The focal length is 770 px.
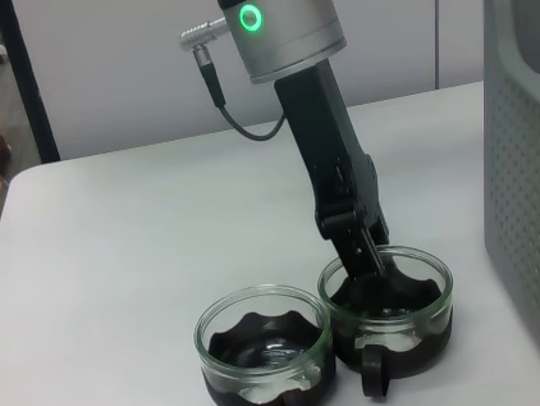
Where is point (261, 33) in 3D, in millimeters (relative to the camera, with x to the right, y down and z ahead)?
(-4, -77, 358)

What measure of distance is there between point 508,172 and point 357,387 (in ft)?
0.489

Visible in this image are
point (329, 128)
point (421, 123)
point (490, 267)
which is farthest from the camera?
point (421, 123)

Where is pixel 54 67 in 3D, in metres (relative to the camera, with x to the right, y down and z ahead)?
(-0.208, -0.130, 0.756)

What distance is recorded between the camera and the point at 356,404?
0.425 m

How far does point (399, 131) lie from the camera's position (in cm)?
71.4

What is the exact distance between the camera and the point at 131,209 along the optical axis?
2.155 feet

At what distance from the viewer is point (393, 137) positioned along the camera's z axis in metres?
0.706

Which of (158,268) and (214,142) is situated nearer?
(158,268)

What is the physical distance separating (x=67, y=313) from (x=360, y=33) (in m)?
0.404

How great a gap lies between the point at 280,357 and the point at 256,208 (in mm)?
199

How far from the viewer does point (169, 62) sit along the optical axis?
763 mm

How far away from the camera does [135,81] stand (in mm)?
770

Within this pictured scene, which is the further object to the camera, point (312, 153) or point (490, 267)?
point (490, 267)

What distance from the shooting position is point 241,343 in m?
0.452

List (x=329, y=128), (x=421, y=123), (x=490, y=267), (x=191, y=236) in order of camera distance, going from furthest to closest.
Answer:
1. (x=421, y=123)
2. (x=191, y=236)
3. (x=490, y=267)
4. (x=329, y=128)

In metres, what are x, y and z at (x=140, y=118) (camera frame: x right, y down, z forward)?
(-0.131, -0.085, 0.789)

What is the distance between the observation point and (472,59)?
791 millimetres

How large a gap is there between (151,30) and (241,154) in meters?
0.148

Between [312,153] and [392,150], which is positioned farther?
[392,150]

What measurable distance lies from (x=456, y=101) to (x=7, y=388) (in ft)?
1.602

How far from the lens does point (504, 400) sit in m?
0.414

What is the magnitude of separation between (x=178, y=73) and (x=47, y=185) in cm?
16.7
